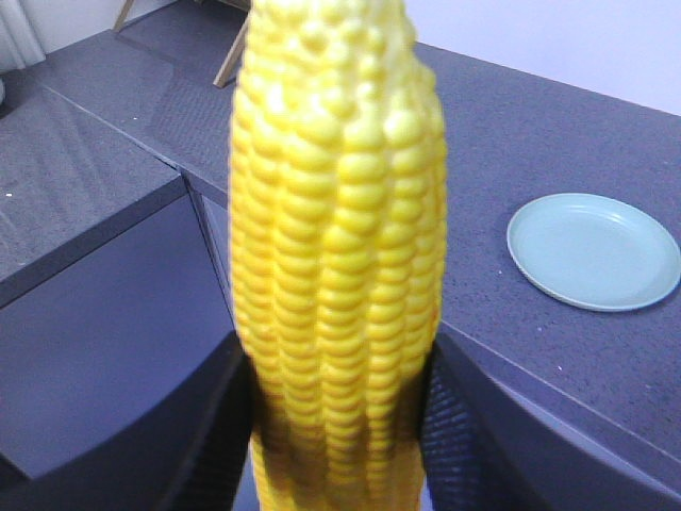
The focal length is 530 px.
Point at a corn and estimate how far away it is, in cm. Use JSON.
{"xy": [338, 153], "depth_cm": 7.6}
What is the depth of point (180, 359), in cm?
109.2
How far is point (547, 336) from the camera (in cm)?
58.6
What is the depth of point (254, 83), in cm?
7.9
